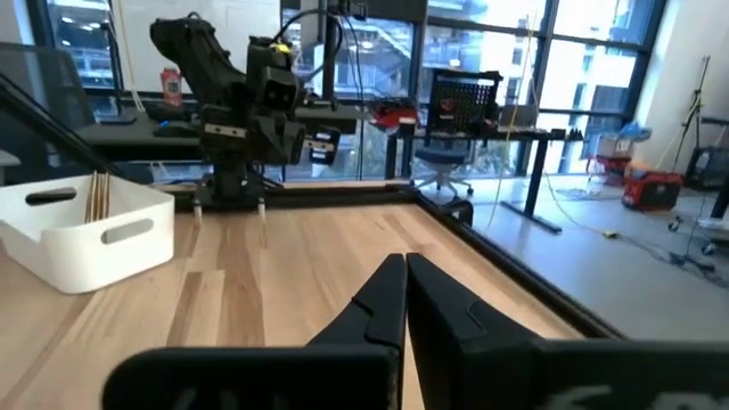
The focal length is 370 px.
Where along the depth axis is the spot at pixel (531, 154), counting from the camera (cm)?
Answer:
~425.2 cm
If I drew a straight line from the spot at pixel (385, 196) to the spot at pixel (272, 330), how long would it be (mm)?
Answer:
~451 mm
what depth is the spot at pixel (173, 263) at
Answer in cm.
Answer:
~47.9 cm
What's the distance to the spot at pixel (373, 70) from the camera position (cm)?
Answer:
~358.4 cm
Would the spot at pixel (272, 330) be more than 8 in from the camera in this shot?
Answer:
yes
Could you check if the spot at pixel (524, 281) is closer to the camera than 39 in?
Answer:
yes
